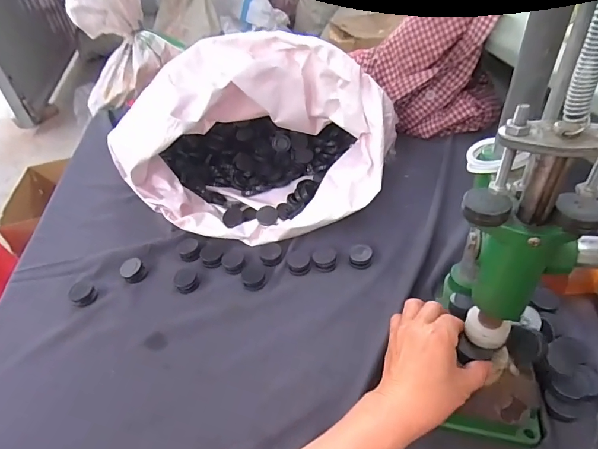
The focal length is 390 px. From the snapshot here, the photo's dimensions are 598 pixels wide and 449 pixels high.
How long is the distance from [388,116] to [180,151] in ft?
1.30

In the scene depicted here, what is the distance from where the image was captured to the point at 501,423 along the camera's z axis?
0.37 metres

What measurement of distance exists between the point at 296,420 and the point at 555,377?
267 millimetres

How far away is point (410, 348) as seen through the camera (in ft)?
1.17

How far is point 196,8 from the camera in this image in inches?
88.95

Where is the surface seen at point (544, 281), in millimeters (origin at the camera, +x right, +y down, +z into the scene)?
(305, 70, 487)

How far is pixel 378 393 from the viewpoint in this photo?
0.35 m

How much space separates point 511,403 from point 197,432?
0.32 meters

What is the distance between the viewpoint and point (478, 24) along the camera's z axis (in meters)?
0.69

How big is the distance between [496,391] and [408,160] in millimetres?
487

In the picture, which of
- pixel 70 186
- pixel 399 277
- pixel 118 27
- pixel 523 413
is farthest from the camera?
pixel 118 27

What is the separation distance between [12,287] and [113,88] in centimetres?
66.4

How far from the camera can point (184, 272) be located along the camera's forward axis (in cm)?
57.8

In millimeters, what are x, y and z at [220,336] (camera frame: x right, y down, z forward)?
(-99, 141, 497)

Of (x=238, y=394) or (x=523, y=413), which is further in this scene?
(x=238, y=394)

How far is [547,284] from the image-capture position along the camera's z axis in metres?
0.49

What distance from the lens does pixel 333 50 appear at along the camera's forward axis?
0.54 meters

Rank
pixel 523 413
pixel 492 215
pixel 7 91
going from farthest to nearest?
1. pixel 7 91
2. pixel 523 413
3. pixel 492 215

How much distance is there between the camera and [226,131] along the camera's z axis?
758 mm

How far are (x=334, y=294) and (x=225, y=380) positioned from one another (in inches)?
6.91

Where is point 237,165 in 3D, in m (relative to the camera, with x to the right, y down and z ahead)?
(-0.117, -0.111, 0.741)

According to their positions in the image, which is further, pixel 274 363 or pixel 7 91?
pixel 7 91

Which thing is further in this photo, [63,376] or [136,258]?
[136,258]
